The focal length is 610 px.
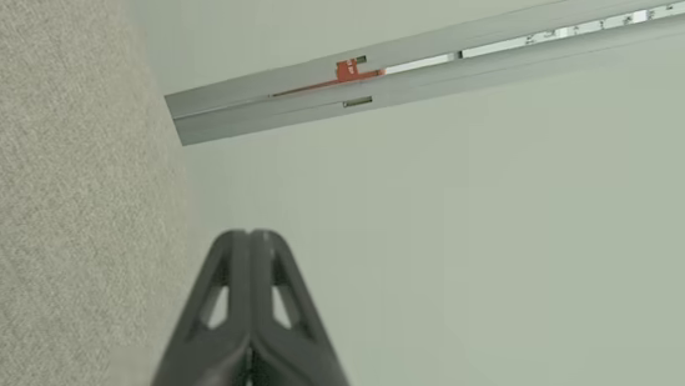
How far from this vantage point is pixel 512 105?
2.479 ft

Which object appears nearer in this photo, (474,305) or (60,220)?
(60,220)

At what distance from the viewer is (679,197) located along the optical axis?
0.812 metres

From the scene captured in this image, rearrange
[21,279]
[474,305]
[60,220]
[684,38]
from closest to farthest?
[21,279], [60,220], [684,38], [474,305]

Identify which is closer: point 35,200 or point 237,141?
point 35,200

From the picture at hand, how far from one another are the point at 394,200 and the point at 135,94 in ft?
1.646

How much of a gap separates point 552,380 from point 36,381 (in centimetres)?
88.9

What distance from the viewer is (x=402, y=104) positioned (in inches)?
29.72

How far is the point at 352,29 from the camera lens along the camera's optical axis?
0.712 metres

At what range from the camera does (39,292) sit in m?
0.221

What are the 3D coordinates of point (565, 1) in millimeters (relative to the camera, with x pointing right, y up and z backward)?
(233, 202, -702)

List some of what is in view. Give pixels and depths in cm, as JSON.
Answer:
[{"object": "slim metal-edged strip", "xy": [553, 30], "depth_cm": 71.5}]

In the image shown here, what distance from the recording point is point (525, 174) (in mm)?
799

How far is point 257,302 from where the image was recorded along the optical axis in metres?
0.080

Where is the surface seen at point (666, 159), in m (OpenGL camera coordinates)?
(0.375, 0.039, -0.787)

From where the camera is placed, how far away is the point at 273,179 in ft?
2.627

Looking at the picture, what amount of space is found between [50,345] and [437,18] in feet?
1.927

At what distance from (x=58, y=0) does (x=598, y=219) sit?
722 mm
